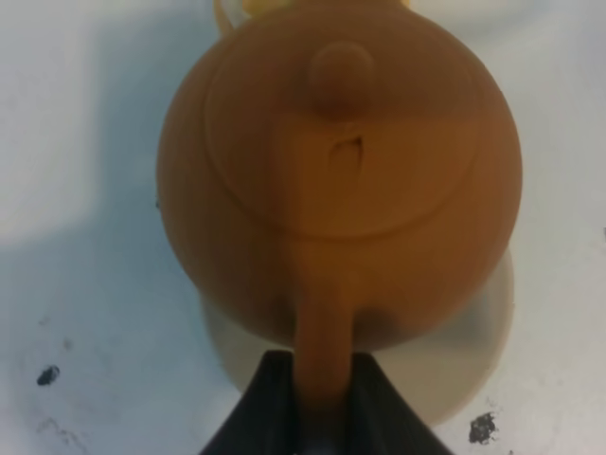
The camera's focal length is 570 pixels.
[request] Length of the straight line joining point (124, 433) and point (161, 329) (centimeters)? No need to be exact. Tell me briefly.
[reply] About 4cm apart.
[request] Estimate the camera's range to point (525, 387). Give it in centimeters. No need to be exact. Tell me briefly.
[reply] About 20cm from the camera.
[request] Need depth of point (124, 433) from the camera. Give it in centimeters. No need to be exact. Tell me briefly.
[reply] Approximately 22cm.
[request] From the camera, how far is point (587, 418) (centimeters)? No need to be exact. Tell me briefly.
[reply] Close to 20cm.
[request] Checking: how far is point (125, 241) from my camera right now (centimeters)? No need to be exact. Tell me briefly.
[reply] It's roughly 22cm from the lens.
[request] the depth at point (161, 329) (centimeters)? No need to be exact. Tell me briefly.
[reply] About 22cm.
